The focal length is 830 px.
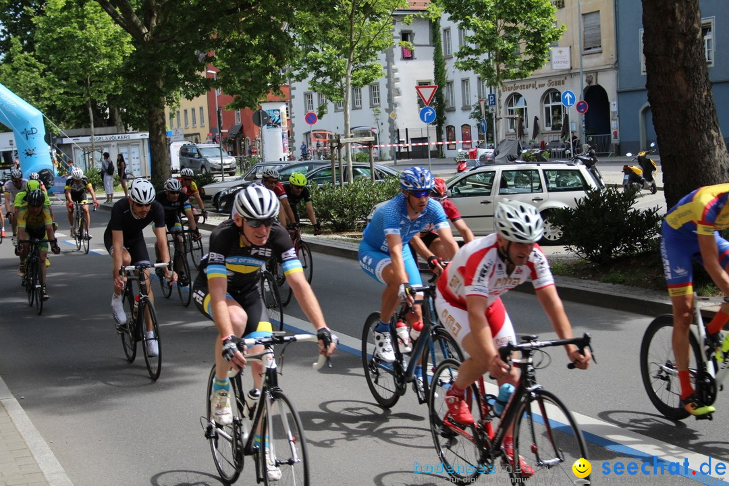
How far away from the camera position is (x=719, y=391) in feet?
18.8

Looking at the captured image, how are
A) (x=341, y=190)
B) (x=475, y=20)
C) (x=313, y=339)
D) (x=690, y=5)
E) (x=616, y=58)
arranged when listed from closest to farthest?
(x=313, y=339)
(x=690, y=5)
(x=341, y=190)
(x=475, y=20)
(x=616, y=58)

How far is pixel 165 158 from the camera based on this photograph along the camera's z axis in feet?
94.1

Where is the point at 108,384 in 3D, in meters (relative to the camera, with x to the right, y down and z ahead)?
(-2.34, 1.29, 7.54)

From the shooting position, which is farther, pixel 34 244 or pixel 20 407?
pixel 34 244

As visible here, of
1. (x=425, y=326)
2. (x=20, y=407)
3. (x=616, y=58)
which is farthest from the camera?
(x=616, y=58)

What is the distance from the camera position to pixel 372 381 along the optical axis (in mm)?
6480

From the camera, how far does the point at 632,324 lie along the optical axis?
9.20m

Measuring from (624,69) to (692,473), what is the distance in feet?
140

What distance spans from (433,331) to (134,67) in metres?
21.1

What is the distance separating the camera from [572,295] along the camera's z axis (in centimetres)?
1070

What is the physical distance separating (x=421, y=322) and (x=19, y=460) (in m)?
2.83

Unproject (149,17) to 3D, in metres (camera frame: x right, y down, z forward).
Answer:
(-6.91, -7.25, 26.53)

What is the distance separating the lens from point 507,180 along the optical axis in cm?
1591

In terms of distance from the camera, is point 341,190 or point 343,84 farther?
point 343,84

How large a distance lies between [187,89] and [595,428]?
22.5 meters

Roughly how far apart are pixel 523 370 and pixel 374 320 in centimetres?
257

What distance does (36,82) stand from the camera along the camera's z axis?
160 feet

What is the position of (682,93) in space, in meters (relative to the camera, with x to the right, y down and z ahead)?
(4.00, -1.88, 10.38)

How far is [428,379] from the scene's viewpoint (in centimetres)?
560

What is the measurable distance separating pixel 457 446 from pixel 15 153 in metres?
46.7

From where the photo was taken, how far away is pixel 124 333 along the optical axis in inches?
327

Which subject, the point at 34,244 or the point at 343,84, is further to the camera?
the point at 343,84
